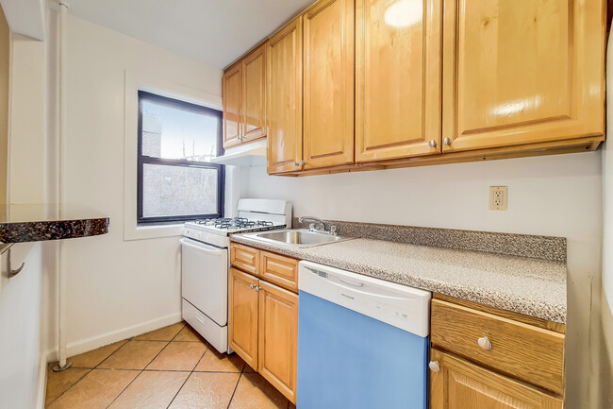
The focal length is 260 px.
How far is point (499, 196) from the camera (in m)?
1.29
